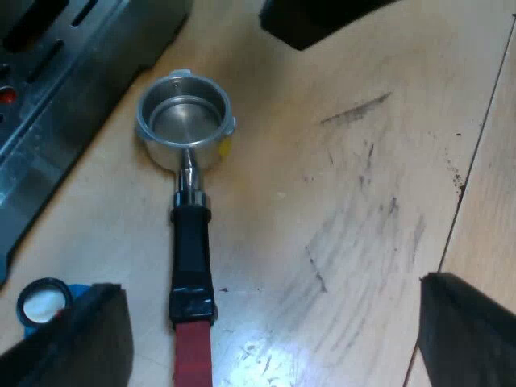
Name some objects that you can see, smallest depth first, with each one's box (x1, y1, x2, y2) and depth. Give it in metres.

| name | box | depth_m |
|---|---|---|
| blue round object | [16, 277, 90, 337] | 0.225 |
| black metal machine | [0, 0, 191, 285] | 0.293 |
| metal portafilter | [136, 69, 235, 327] | 0.335 |

